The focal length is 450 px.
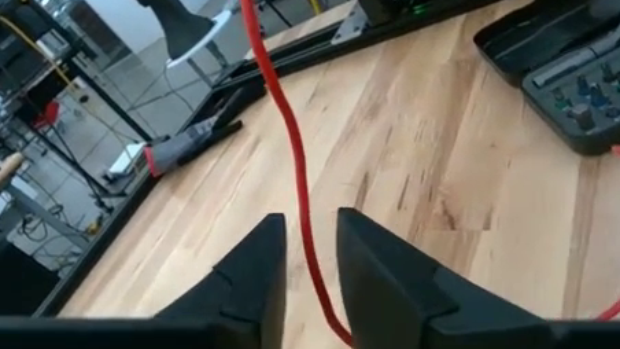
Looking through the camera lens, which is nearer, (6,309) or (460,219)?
(460,219)

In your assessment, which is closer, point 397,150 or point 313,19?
point 397,150

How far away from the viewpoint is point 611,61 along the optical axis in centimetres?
30.8

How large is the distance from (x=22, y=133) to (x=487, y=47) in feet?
10.874

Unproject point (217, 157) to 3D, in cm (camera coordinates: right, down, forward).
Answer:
(-13.5, -2.5, 63.1)

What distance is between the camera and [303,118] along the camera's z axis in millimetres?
555

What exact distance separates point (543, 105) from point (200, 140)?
0.488 metres

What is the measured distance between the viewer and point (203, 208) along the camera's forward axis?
549 mm

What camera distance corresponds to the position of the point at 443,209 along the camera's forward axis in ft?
1.076

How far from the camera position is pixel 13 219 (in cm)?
252.1

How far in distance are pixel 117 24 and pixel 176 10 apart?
2.802 metres

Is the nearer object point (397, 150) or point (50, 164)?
point (397, 150)

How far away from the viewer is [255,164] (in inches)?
21.52

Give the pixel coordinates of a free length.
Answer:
[299, 153]

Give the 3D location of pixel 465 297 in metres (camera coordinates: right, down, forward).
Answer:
(0.022, 0.018, 0.067)

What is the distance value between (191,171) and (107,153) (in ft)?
10.389

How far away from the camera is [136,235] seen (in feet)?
1.995

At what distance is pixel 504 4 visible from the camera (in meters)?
0.470
